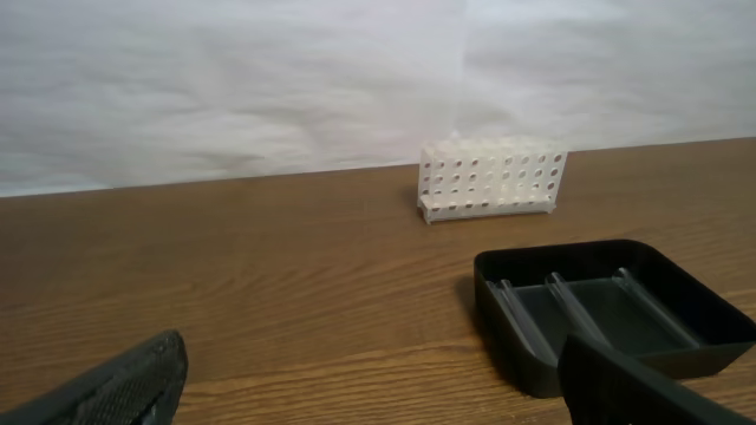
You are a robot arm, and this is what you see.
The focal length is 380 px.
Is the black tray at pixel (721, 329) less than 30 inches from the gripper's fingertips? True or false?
True.
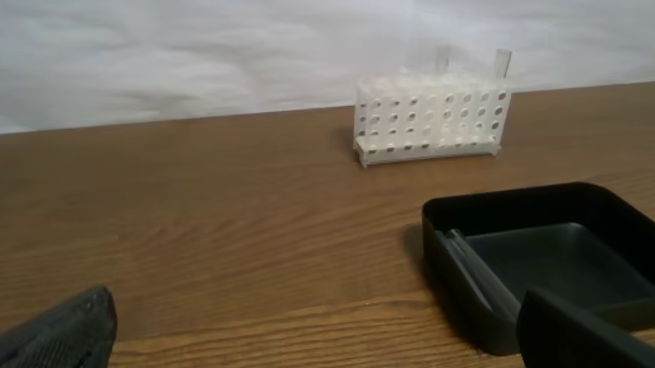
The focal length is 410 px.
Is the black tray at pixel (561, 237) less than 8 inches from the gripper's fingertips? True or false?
False.
